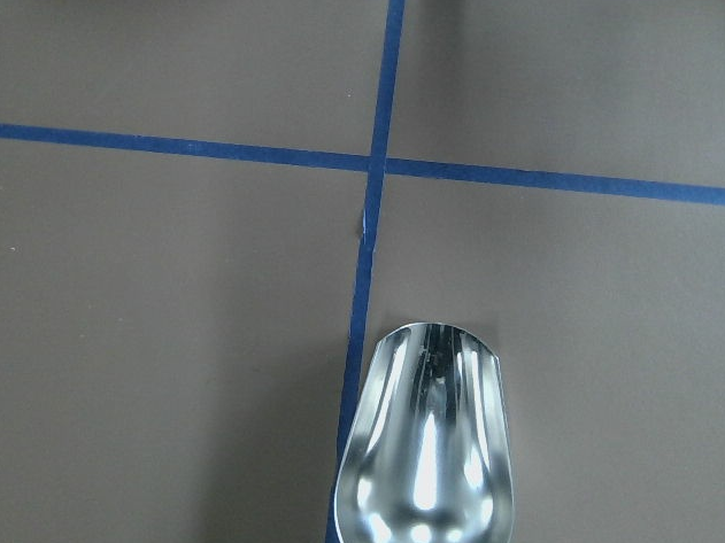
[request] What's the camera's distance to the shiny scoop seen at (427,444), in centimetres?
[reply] About 31.2 centimetres.
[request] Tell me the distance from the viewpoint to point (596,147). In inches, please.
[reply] About 12.6 inches.
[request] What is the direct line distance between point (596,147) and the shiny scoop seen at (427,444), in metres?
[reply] About 0.205 metres.
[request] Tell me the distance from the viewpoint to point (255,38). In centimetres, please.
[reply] About 34.5 centimetres.
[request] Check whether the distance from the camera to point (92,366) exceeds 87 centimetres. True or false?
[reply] False.
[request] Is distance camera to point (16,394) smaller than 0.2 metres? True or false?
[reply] False.
